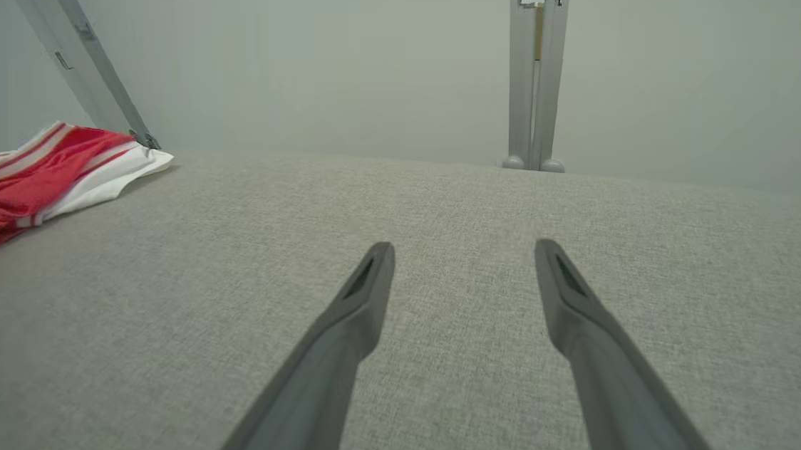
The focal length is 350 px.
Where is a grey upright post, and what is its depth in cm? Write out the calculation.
Location: (535, 67)
Edges: (510, 68), (562, 70)
Span in pixels = √((562 − 510)² + (70 − 68)²) = 52 px
Actual span ≈ 7.6 cm
Distance from the camera = focal length × actual span ÷ span in pixels = 350 × 7.6 ÷ 52 = 51.2 cm
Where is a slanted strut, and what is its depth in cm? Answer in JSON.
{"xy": [88, 60], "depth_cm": 75.2}
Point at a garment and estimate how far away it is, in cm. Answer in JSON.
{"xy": [60, 167], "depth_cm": 30.8}
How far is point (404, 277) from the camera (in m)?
0.20
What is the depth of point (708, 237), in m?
0.21
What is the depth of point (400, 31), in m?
0.55
